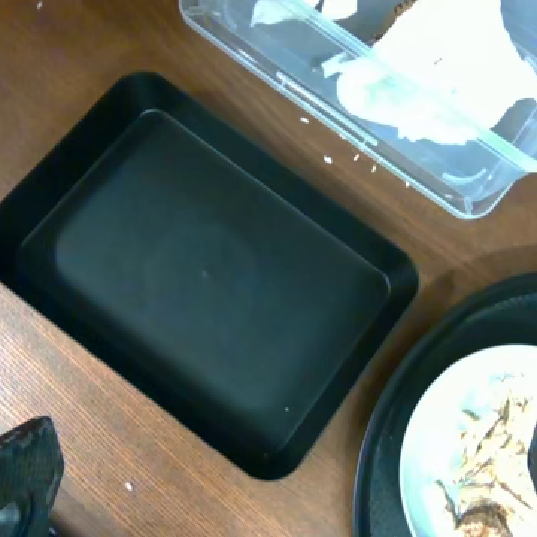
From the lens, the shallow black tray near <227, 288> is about 37 cm away.
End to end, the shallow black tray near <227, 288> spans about 28 cm.
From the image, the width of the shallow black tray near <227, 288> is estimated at 20 cm.
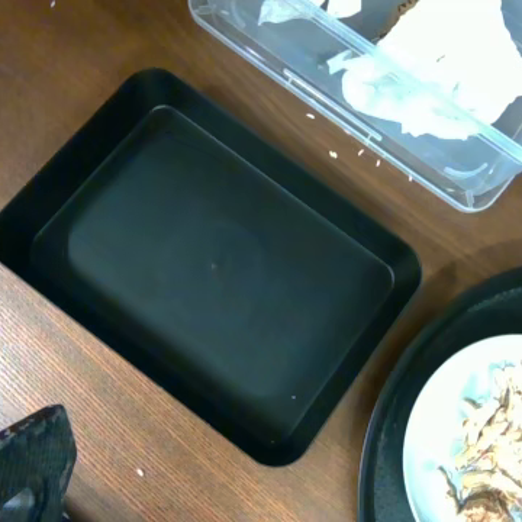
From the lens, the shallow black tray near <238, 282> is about 37 cm away.
